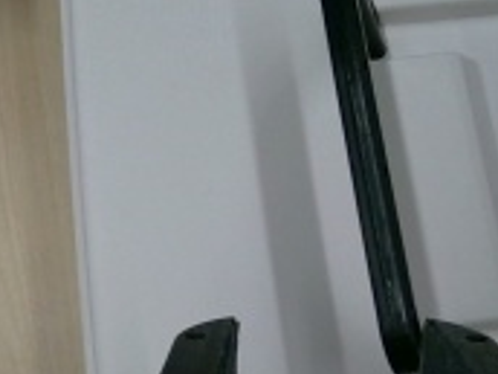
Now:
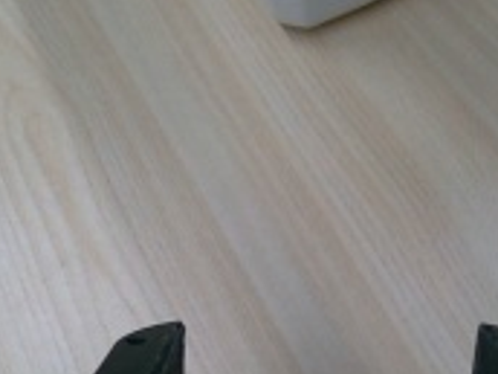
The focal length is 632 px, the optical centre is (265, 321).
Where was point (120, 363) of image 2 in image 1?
on the gripper
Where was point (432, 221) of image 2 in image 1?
out of view
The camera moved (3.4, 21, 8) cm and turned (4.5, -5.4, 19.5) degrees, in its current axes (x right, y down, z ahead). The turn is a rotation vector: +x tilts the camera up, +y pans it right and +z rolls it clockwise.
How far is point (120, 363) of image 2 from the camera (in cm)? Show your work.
Same point in image 1: it moves with the camera, so can't triangulate
Estimated depth ≈ 8.9 cm
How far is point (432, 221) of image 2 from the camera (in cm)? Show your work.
Same point in image 1: out of view, so can't triangulate
Estimated depth ≈ 17.7 cm
